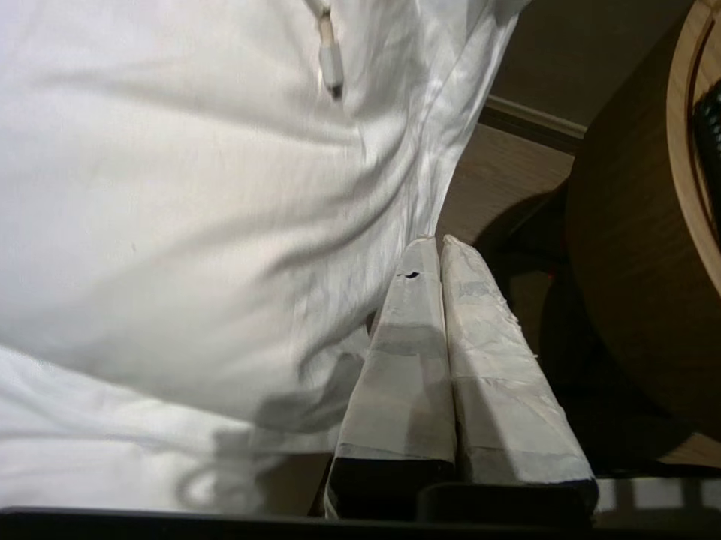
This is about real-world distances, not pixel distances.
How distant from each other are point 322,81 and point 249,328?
5.14 inches

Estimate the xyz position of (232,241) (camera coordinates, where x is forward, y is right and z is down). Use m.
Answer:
(0.224, -0.057, -0.013)

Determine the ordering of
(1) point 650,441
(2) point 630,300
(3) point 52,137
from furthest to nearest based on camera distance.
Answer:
1. (1) point 650,441
2. (2) point 630,300
3. (3) point 52,137

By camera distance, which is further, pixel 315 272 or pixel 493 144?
pixel 493 144

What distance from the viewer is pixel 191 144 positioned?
8.80 inches

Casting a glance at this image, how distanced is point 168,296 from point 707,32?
1.187 feet

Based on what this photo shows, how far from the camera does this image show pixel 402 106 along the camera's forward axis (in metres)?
0.302

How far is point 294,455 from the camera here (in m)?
0.294

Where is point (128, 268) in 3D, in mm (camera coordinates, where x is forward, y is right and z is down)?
(216, -99, -1)

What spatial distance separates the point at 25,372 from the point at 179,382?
84 millimetres

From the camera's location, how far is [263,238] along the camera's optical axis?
23.0cm

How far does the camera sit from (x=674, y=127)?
0.288 metres

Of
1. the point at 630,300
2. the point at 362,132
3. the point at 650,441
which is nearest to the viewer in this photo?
the point at 362,132

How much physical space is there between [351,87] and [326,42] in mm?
26

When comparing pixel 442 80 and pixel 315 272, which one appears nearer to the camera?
pixel 315 272

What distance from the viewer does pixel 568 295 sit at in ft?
2.848

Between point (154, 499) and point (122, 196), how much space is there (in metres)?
0.158

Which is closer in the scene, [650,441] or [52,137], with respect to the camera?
[52,137]

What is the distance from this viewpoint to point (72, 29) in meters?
0.215

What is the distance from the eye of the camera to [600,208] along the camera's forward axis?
37.0 cm

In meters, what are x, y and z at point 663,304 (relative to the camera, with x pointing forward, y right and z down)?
(0.316, 0.205, 0.024)

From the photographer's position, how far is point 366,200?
0.276m

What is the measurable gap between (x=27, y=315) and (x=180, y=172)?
0.091m
